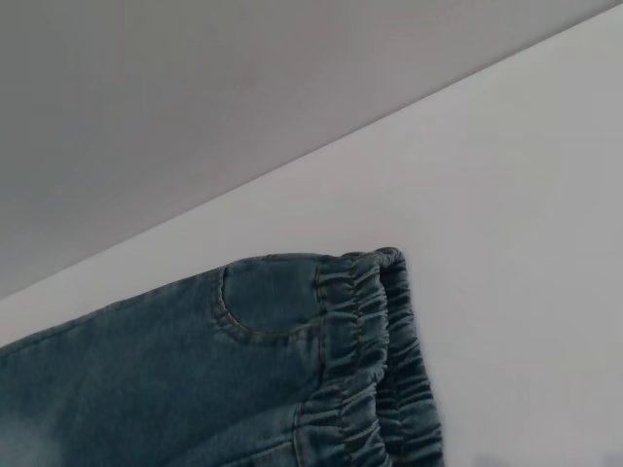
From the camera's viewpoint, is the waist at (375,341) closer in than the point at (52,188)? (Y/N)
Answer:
Y.
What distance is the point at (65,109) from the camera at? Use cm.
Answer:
41.9 centimeters from the camera.
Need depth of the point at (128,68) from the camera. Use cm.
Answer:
The camera is 39.9 centimeters from the point at (128,68).
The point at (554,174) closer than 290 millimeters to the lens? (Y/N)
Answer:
N.
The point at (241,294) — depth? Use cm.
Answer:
Around 45.7 centimeters.
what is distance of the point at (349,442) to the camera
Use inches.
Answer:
Roughly 12.9 inches.
